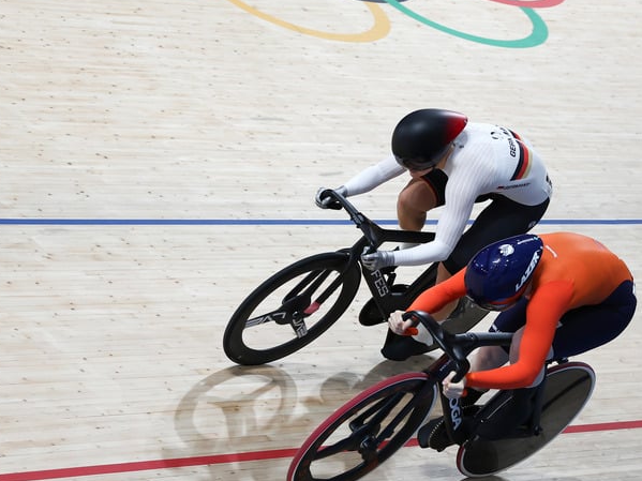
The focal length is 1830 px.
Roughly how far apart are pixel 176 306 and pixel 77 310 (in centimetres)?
49

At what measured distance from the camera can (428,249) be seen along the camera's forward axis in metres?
6.27

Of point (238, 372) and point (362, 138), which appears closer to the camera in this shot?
point (238, 372)

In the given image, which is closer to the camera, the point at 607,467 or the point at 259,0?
the point at 607,467

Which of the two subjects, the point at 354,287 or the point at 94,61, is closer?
the point at 354,287

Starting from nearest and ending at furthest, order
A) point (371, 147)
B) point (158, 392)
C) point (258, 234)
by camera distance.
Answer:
point (158, 392)
point (258, 234)
point (371, 147)

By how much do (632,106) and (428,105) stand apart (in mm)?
1929

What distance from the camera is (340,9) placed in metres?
13.1

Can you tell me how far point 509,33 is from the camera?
13.8 metres

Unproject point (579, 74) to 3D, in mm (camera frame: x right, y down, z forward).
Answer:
(1862, -1198, 13213)

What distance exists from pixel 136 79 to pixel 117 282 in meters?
3.00

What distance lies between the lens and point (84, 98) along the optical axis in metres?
10.1

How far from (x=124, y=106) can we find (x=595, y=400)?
3.56 meters

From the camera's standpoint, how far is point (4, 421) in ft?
20.8

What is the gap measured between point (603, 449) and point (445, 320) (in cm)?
82

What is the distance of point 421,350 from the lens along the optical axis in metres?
7.72

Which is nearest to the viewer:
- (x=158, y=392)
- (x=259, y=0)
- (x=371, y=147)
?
(x=158, y=392)

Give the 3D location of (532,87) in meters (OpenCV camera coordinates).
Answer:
(1.45, -1.05, 12.58)

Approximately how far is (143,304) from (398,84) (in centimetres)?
453

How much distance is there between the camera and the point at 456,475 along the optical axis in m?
6.81

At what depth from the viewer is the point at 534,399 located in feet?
20.5

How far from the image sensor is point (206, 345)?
7453 millimetres

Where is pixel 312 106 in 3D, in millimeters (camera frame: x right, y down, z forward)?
(-52, -809, 11047)
